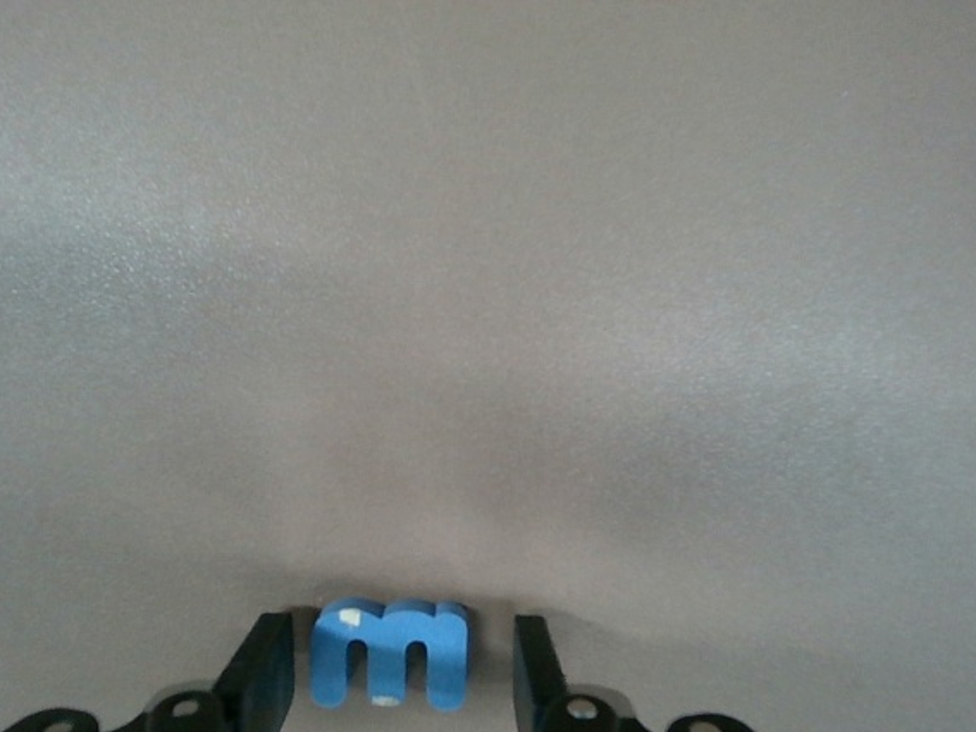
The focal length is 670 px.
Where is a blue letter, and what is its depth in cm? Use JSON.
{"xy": [389, 629], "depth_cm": 15.3}
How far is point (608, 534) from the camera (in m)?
0.157
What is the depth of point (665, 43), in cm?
14.5
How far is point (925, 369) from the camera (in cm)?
15.2
